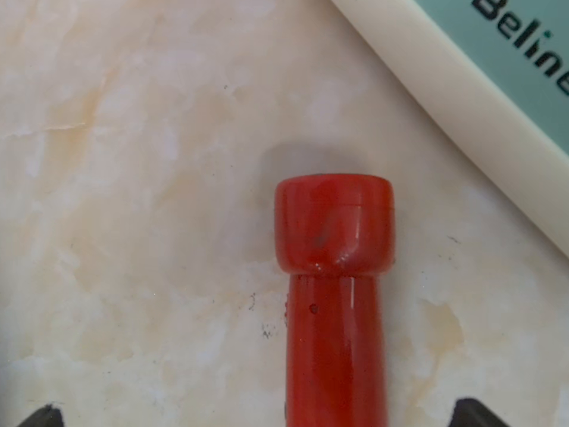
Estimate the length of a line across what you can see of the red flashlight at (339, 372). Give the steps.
True size ≈ 3.4 cm
Endpoints: (287, 374), (384, 371)
Size in pixels = √((384 − 287)² + (374 − 371)²) = 97 px
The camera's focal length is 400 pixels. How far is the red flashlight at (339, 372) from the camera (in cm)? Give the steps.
Distance from the camera = focal length × true size ÷ size in pixels = 400 × 3.4 ÷ 97 = 14.0 cm
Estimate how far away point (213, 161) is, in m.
0.201
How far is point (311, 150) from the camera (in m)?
0.189
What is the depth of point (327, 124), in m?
0.189
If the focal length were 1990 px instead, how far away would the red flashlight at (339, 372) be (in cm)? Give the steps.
Distance from the camera = focal length × true size ÷ size in pixels = 1990 × 3.4 ÷ 97 = 69.8 cm
